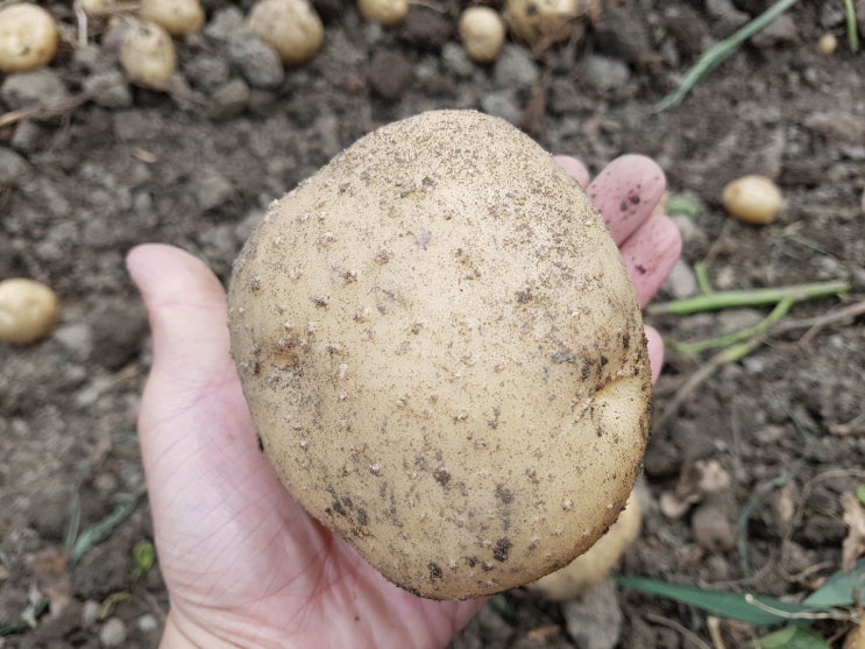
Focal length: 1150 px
If you stretched a string from the green plant stem at column 749, row 298 straight to the spot at column 204, row 499, how long would it be (cm)? Return JSON. -> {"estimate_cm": 28.5}
is the spot at column 545, row 530 further away than 70 cm from cam
Return JSON. -> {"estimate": false}
Find the distance between the green plant stem at column 749, row 298 and the camera. Give it in cm. Return JSON. -> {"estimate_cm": 57.0}
Which object lies further away from the lens, the spot at column 204, row 499 or the spot at column 63, row 204? Return JSON. -> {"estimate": "spot at column 63, row 204"}
what is distance of the spot at column 516, row 169 to the camera
Give it in cm. Return JSON. -> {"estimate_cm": 41.4}
